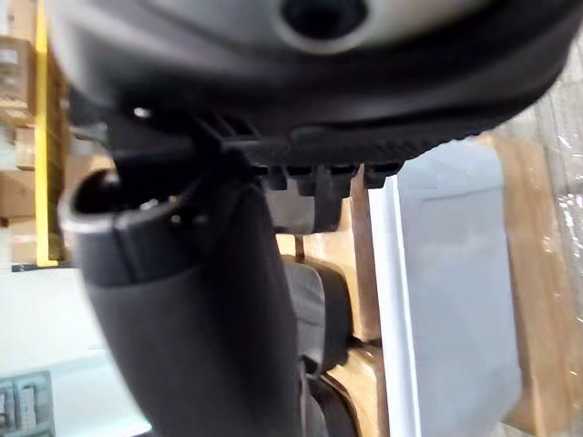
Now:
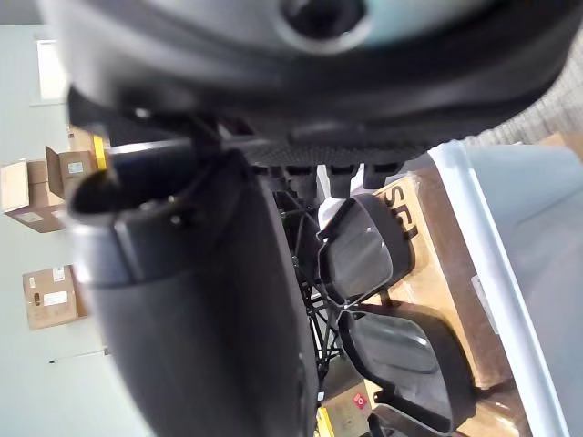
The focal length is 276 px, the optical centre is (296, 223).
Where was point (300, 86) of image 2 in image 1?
on the gripper
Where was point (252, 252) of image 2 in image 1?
on the gripper
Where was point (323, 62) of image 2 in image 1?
on the gripper
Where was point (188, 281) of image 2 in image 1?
on the gripper
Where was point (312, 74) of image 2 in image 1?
on the gripper
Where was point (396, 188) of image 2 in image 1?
hidden
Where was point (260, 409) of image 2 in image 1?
on the gripper
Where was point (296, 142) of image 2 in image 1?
on the gripper
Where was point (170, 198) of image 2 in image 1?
on the gripper
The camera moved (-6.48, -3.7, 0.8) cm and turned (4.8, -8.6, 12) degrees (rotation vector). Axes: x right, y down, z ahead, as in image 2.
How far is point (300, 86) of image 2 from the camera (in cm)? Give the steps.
In image 1: it moves with the camera, so can't triangulate
Estimated depth ≈ 4.9 cm
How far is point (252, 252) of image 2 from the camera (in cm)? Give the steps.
In image 1: it moves with the camera, so can't triangulate
Estimated depth ≈ 6.1 cm
